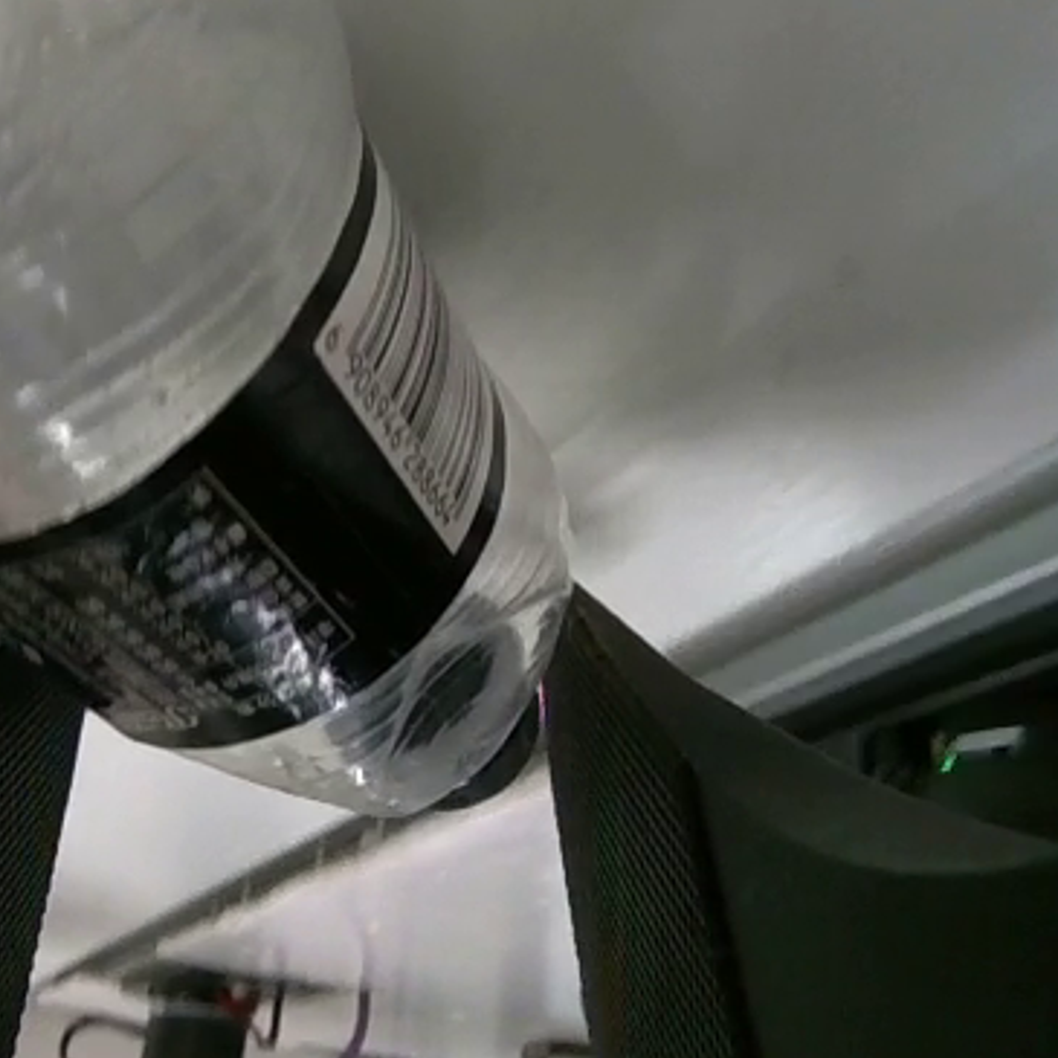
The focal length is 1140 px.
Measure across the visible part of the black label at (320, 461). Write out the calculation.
Actual size ≈ 4.4 cm
Edges: (79, 683), (459, 333)
Size in the image = √((459 − 79)² + (683 − 333)²) = 517 px
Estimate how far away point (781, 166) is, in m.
0.12
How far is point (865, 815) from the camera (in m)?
0.07
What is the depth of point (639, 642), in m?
0.12
